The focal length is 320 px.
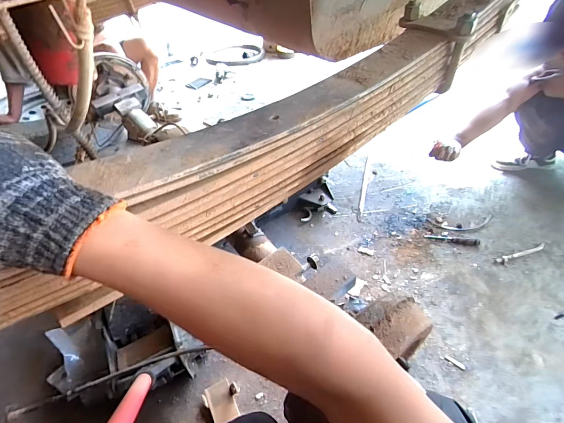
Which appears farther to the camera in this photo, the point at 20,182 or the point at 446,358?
the point at 446,358

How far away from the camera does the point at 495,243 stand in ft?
4.429

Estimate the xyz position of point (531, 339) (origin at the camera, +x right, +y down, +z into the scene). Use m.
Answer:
(0.748, 0.384, 0.962)

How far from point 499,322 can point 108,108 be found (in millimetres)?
1572

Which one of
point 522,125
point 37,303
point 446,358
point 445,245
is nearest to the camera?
point 37,303

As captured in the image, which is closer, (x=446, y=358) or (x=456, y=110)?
(x=446, y=358)

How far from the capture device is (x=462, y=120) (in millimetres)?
1325

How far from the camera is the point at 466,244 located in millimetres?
1292

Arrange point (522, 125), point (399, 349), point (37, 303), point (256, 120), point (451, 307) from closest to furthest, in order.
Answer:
point (37, 303) < point (256, 120) < point (399, 349) < point (451, 307) < point (522, 125)

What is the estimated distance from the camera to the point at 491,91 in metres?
1.250

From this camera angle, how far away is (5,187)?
7.18 inches

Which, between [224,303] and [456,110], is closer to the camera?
[224,303]

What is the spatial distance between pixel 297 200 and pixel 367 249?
359 mm

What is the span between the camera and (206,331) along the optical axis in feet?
0.693

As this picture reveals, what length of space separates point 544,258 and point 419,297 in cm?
64.0

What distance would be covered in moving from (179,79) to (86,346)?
2.105 meters

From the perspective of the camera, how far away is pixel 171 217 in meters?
0.305

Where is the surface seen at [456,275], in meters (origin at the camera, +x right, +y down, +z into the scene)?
(0.633, 0.232, 1.168)

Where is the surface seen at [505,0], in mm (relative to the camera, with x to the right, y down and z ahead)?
(330, -312, 475)

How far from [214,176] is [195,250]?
119 mm

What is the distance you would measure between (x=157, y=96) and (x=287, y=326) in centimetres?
239.2

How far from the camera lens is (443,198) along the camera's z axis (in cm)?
152.5

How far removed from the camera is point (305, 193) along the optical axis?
137.9 cm
